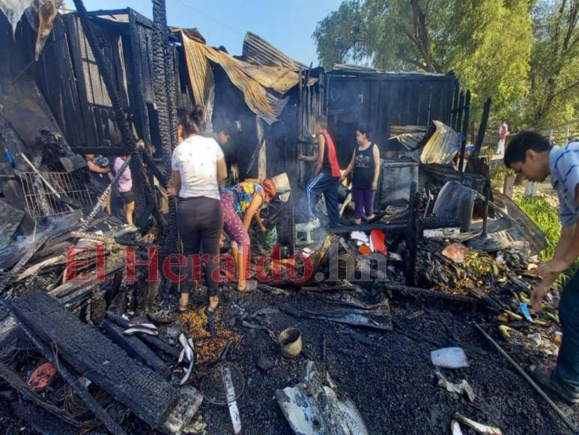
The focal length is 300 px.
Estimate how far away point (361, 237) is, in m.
4.771
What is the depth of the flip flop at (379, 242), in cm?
466.0
